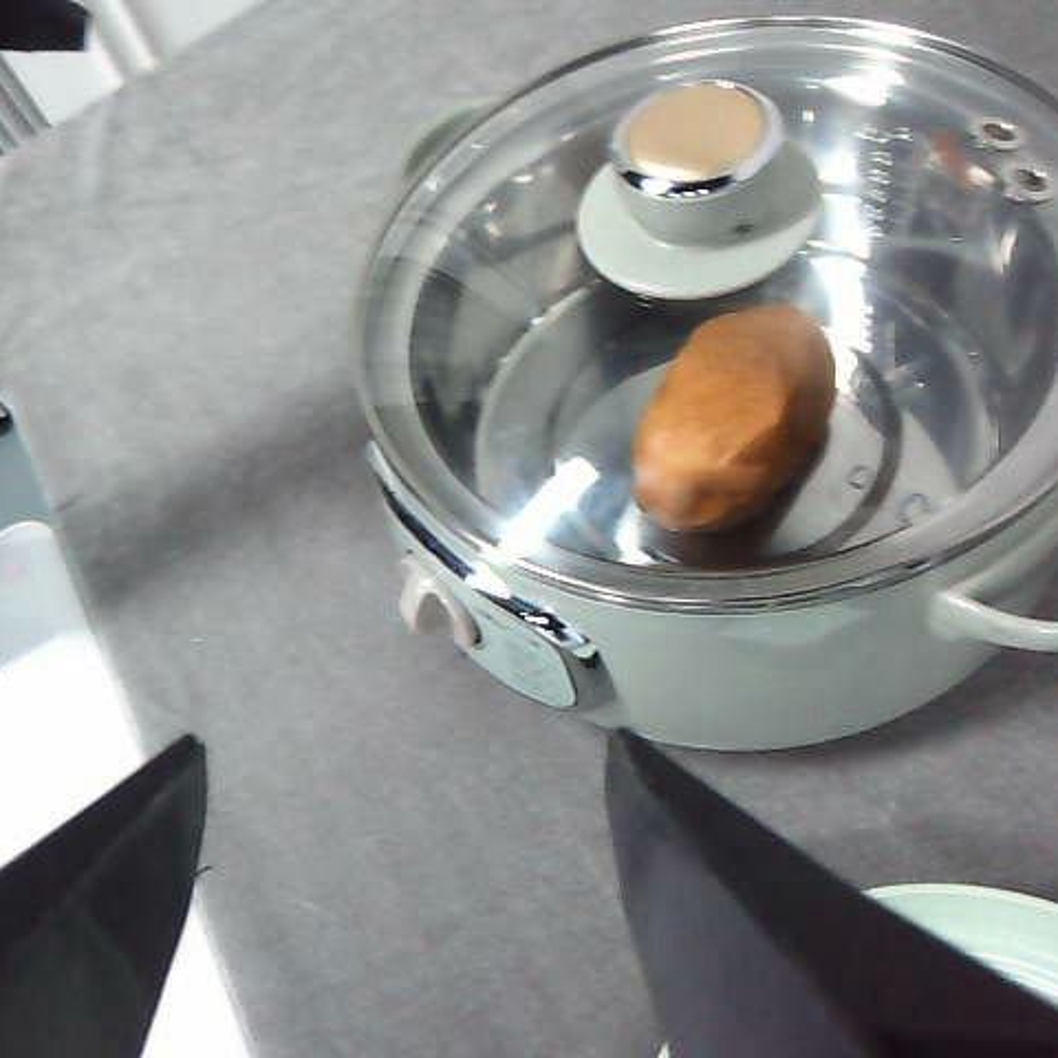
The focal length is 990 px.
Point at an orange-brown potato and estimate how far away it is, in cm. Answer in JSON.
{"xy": [732, 424], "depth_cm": 33.2}
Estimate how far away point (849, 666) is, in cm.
29.3
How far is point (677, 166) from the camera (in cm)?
27.4
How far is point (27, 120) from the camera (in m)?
1.378
